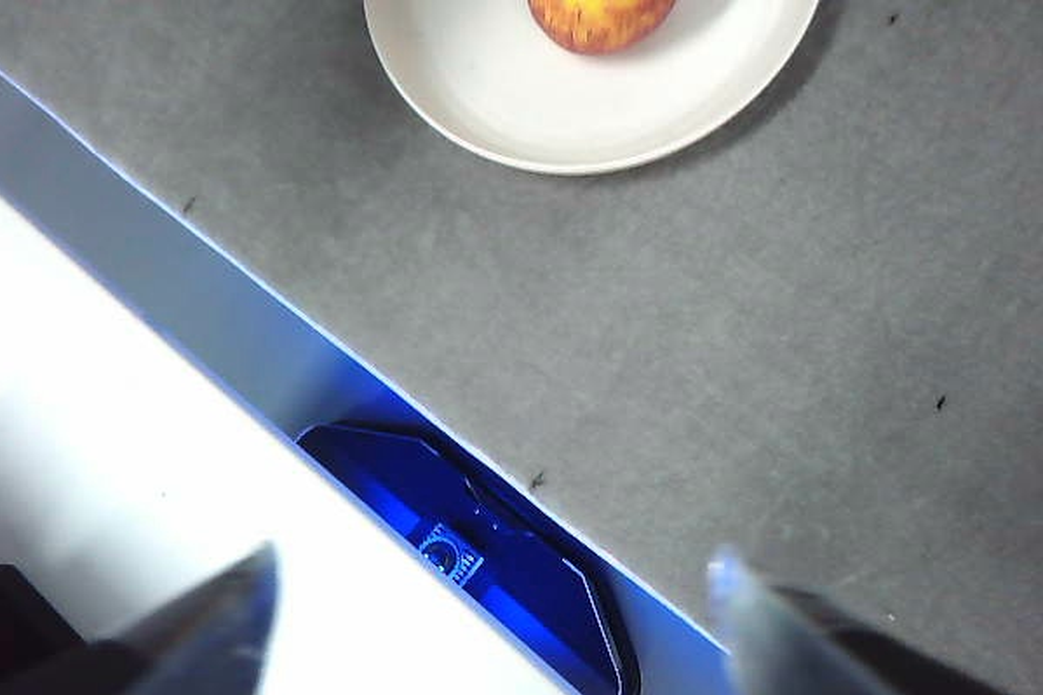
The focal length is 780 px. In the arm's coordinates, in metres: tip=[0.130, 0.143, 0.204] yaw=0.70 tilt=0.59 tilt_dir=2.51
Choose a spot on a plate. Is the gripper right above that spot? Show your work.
Plate: pixel (474, 65)
Going straight down, the gripper lands at: (573, 573)
Error right in the image ≈ -0.043 m
Error up in the image ≈ 0.230 m
Image right, in the arm's axes = (cos(yaw), sin(yaw)) = (cos(0.70), sin(0.70)) = (0.765, 0.644)
Image up, in the arm's axes = (-sin(yaw), cos(yaw)) = (-0.644, 0.765)
Move = error right × image right + error up × image up = -0.043 × (0.765, 0.644) + 0.230 × (-0.644, 0.765) = (-0.181, 0.148) m
Target = tip + move = (0.130, 0.143) + (-0.181, 0.148) = (-0.051, 0.291) m
Length of the move = √((-0.181)² + 0.148²) = 0.234 m
Lined up (within 0.02 m)? 0.234 ≥ 0.02, so no
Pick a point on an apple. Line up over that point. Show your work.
Apple: pixel (594, 26)
Going straight down, the gripper lands at: (573, 573)
Error right in the image ≈ 0.014 m
Error up in the image ≈ 0.216 m
Image right, in the arm's axes = (cos(yaw), sin(yaw)) = (cos(0.70), sin(0.70)) = (0.765, 0.644)
Image up, in the arm's axes = (-sin(yaw), cos(yaw)) = (-0.644, 0.765)
Move = error right × image right + error up × image up = 0.014 × (0.765, 0.644) + 0.216 × (-0.644, 0.765) = (-0.128, 0.174) m
Target = tip + move = (0.130, 0.143) + (-0.128, 0.174) = (0.002, 0.317) m
Length of the move = √((-0.128)² + 0.174²) = 0.216 m
Lined up already (within 0.02 m)? 0.216 ≥ 0.02, so no
